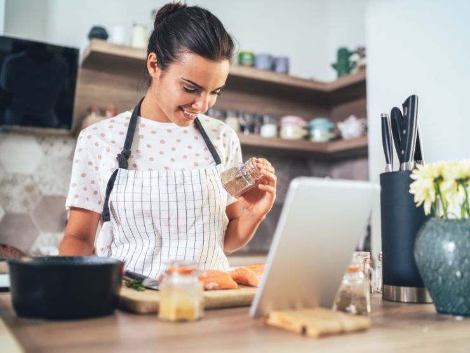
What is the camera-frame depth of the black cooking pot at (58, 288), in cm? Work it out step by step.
Edge pixels: (10, 287), (120, 287)
Actual size parallel to the image plane ≈ 16.0 cm
Size in the image = 120 − 10 = 110 px
Focal length ≈ 500 px
Depth = focal length × actual size ÷ size in the image = 500 × 16.0 ÷ 110 = 72.7 cm
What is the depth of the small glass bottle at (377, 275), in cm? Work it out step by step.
Edge pixels: (379, 251), (378, 293)
Actual size parallel to the image plane ≈ 9.9 cm
Size in the image = √((379 − 378)² + (293 − 251)²) = 42 px
Depth = focal length × actual size ÷ size in the image = 500 × 9.9 ÷ 42 = 117.9 cm
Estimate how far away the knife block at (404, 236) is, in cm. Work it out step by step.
Edge pixels: (404, 170), (406, 302)
Actual size parallel to the image plane ≈ 26.8 cm
Size in the image = √((406 − 404)² + (302 − 170)²) = 132 px
Depth = focal length × actual size ÷ size in the image = 500 × 26.8 ÷ 132 = 101.5 cm
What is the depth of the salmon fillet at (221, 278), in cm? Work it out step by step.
Edge pixels: (200, 280), (233, 279)
Actual size parallel to the image plane ≈ 6.6 cm
Size in the image = √((233 − 200)² + (280 − 279)²) = 33 px
Depth = focal length × actual size ÷ size in the image = 500 × 6.6 ÷ 33 = 100.0 cm
